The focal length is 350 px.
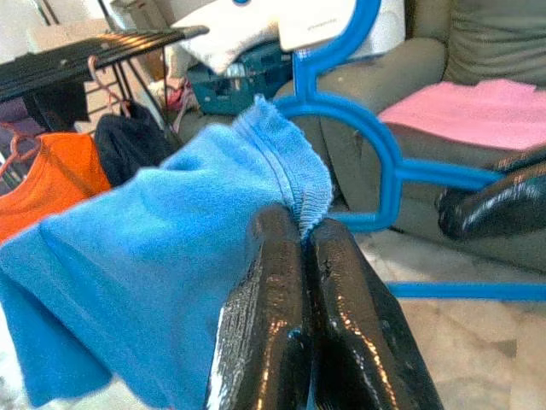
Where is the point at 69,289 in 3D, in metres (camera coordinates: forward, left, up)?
(0.159, 0.096, -0.040)

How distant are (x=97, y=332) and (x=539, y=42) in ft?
4.240

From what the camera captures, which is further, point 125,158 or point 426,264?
point 426,264

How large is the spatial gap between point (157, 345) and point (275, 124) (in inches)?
4.30

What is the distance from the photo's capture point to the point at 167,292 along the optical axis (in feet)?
0.423

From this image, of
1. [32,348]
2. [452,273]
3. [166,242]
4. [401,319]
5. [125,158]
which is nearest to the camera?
[401,319]

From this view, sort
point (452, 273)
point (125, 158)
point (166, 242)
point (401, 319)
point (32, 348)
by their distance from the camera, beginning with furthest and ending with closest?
point (452, 273) → point (125, 158) → point (32, 348) → point (166, 242) → point (401, 319)

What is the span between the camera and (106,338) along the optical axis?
16.5 cm

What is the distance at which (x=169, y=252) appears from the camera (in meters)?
0.118

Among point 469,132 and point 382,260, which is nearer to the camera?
point 469,132

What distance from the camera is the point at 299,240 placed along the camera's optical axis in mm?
81

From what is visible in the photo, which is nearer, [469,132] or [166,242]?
[166,242]

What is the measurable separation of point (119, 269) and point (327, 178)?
0.088 meters

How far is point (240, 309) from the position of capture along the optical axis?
0.205ft

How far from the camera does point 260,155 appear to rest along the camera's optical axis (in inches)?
4.36

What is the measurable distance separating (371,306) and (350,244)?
0.065 ft

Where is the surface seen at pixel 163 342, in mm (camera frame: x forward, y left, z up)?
(146, 48, -60)

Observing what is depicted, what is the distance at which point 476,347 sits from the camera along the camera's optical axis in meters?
0.830

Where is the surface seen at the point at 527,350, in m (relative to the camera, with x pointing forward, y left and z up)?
(0.800, -0.601, -0.350)

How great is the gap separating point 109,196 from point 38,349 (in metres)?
0.111

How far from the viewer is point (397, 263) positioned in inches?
43.49

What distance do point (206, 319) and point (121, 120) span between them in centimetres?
68.0

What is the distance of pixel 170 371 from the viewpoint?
6.10 inches
